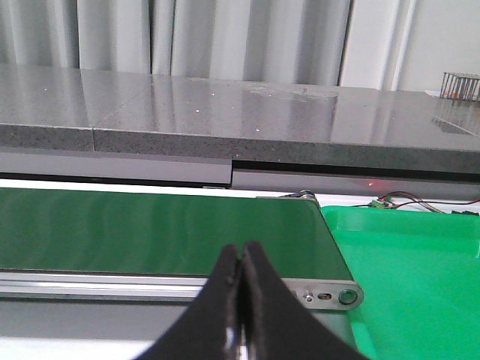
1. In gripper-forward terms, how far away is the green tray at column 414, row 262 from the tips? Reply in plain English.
Ignoring sideways offset, the green tray at column 414, row 262 is ahead of the fingertips along the gripper's pointing direction by 30.1 centimeters.
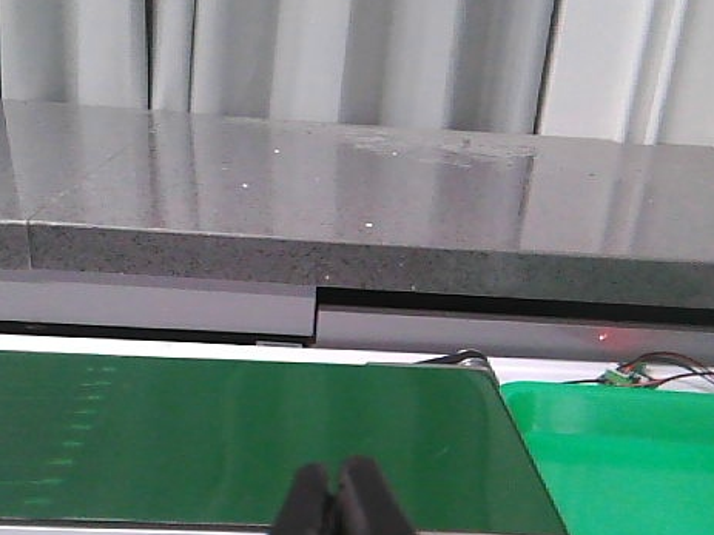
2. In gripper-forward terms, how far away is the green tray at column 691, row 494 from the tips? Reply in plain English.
Ignoring sideways offset, the green tray at column 691, row 494 is ahead of the fingertips along the gripper's pointing direction by 30.5 centimeters.
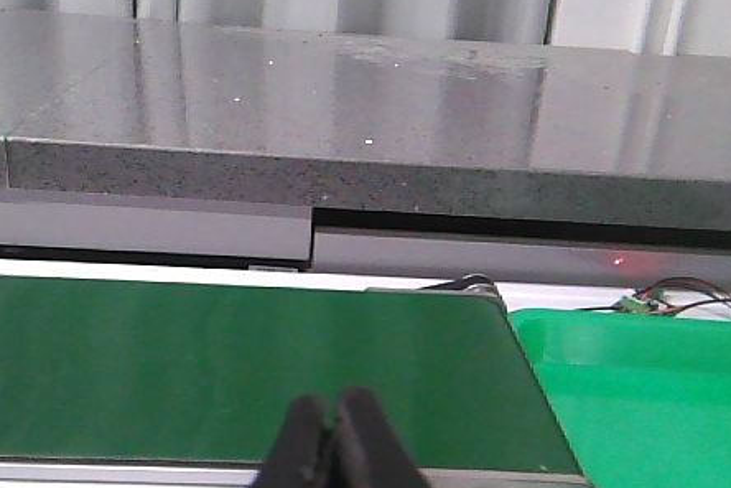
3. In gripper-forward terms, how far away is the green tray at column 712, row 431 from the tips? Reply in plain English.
Ignoring sideways offset, the green tray at column 712, row 431 is ahead of the fingertips along the gripper's pointing direction by 30.3 centimeters.
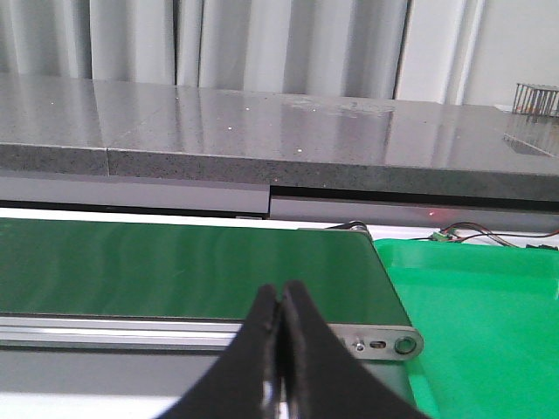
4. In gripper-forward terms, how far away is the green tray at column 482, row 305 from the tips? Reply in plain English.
Ignoring sideways offset, the green tray at column 482, row 305 is ahead of the fingertips along the gripper's pointing direction by 29.9 centimeters.
